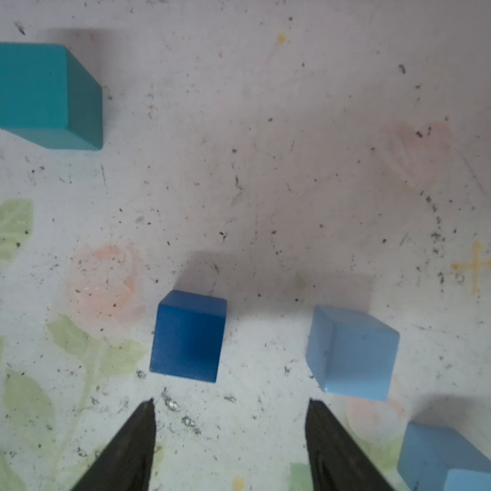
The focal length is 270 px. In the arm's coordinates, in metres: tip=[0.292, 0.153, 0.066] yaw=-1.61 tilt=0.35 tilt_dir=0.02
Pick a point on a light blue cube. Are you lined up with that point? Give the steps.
Light blue cube: pixel (351, 350)
Spot straight below the gripper: (230, 344)
Error right in the image ≈ 0.054 m
Error up in the image ≈ 0.009 m (measured in the arm's xy plane; from this camera angle, the point appears below the landing spot)
Image right, in the arm's axes = (cos(yaw), sin(yaw)) = (cos(-1.61), sin(-1.61)) = (-0.039, -0.999)
Image up, in the arm's axes = (-sin(yaw), cos(yaw)) = (0.999, -0.039)
Move = error right × image right + error up × image up = 0.054 × (-0.039, -0.999) + 0.009 × (0.999, -0.039) = (0.007, -0.054) m
Target = tip + move = (0.292, 0.153) + (0.007, -0.054) = (0.299, 0.099) m
Length of the move = √(0.007² + (-0.054)²) = 0.054 m
Lined up (within 0.02 m)? 0.054 ≥ 0.02, so no
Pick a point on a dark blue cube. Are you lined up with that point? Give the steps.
Dark blue cube: pixel (190, 314)
Spot straight below the gripper: (230, 344)
Error right in the image ≈ -0.017 m
Error up in the image ≈ 0.024 m
Image right, in the arm's axes = (cos(yaw), sin(yaw)) = (cos(-1.61), sin(-1.61)) = (-0.039, -0.999)
Image up, in the arm's axes = (-sin(yaw), cos(yaw)) = (0.999, -0.039)
Move = error right × image right + error up × image up = -0.017 × (-0.039, -0.999) + 0.024 × (0.999, -0.039) = (0.025, 0.016) m
Target = tip + move = (0.292, 0.153) + (0.025, 0.016) = (0.317, 0.169) m
Length of the move = √(0.025² + 0.016²) = 0.030 m
Lined up (within 0.02 m)? 0.030 ≥ 0.02, so no
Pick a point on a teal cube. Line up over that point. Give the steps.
Teal cube: pixel (46, 91)
Spot straight below the gripper: (230, 344)
Error right in the image ≈ -0.071 m
Error up in the image ≈ 0.110 m
Image right, in the arm's axes = (cos(yaw), sin(yaw)) = (cos(-1.61), sin(-1.61)) = (-0.039, -0.999)
Image up, in the arm's axes = (-sin(yaw), cos(yaw)) = (0.999, -0.039)
Move = error right × image right + error up × image up = -0.071 × (-0.039, -0.999) + 0.110 × (0.999, -0.039) = (0.113, 0.067) m
Target = tip + move = (0.292, 0.153) + (0.113, 0.067) = (0.405, 0.220) m
Length of the move = √(0.113² + 0.067²) = 0.131 m
Lined up before moving (within 0.02 m)? 0.131 ≥ 0.02, so no
